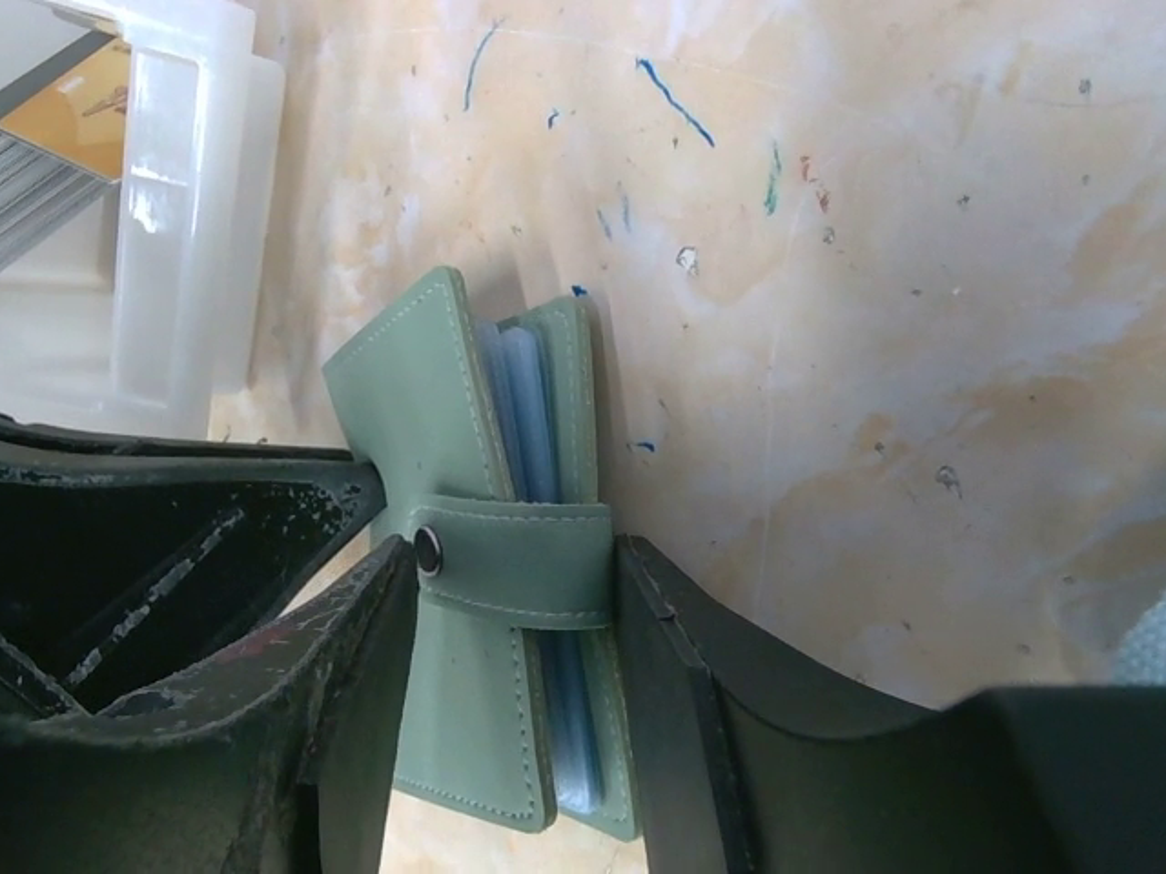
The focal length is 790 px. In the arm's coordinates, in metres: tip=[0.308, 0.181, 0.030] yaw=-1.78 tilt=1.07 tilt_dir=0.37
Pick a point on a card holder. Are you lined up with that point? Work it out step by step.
Card holder: pixel (514, 587)
Where the gripper would land if lowered straight down: (519, 550)
Gap right in the image ~ 0.006 m
Gap up in the image ~ -0.005 m
Image right, in the arm's axes = (cos(yaw), sin(yaw)) = (cos(-1.78), sin(-1.78)) = (-0.208, -0.978)
Image up, in the arm's axes = (-sin(yaw), cos(yaw)) = (0.978, -0.208)
Move = gap right * image right + gap up * image up = 0.006 * (-0.208, -0.978) + (-0.005) * (0.978, -0.208) = (-0.006, -0.005) m
Target = tip + move = (0.308, 0.181) + (-0.006, -0.005) = (0.302, 0.176) m
Distance to move = sqrt((-0.006)**2 + (-0.005)**2) = 0.008 m
Lined up (within 0.02 m)? 0.008 < 0.02, so yes
